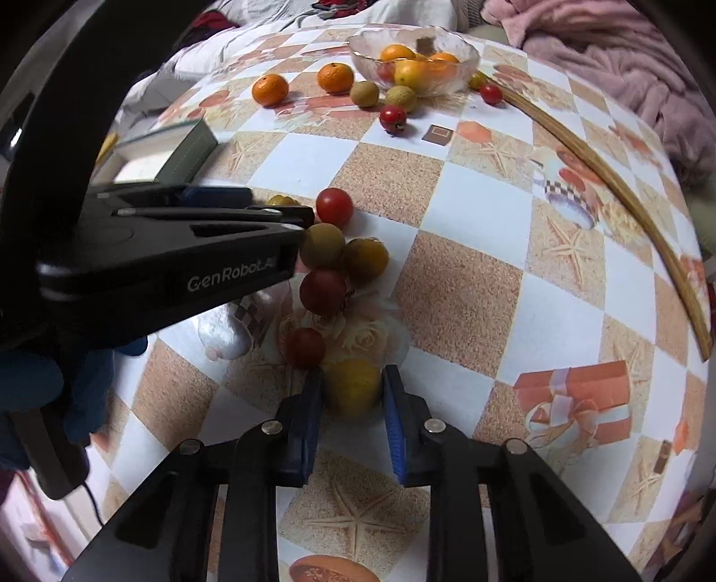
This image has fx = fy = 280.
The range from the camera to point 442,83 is 0.164 m.
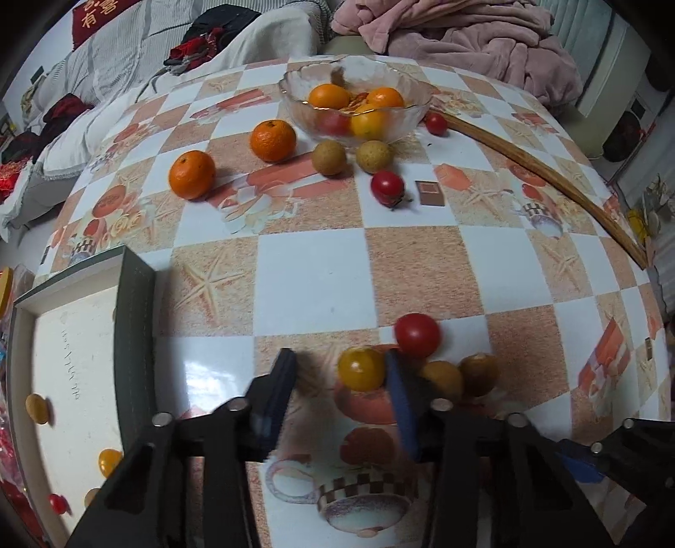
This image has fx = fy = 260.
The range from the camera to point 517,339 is 0.130 m.
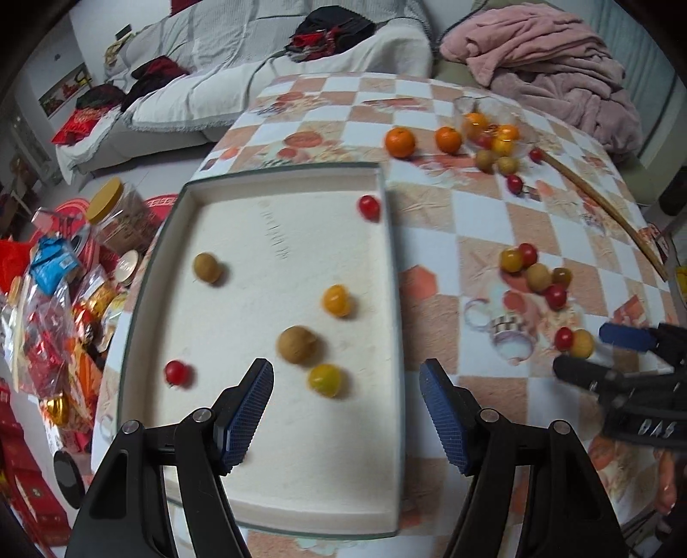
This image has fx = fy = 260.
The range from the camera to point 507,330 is 0.187 m.
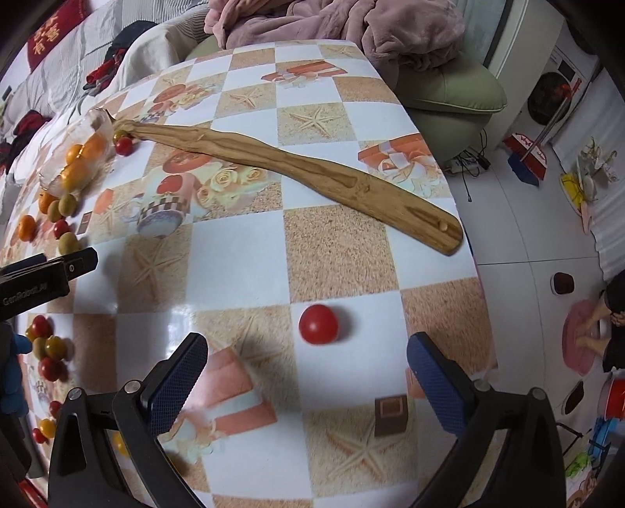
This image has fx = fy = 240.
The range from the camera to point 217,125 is 0.195 m.
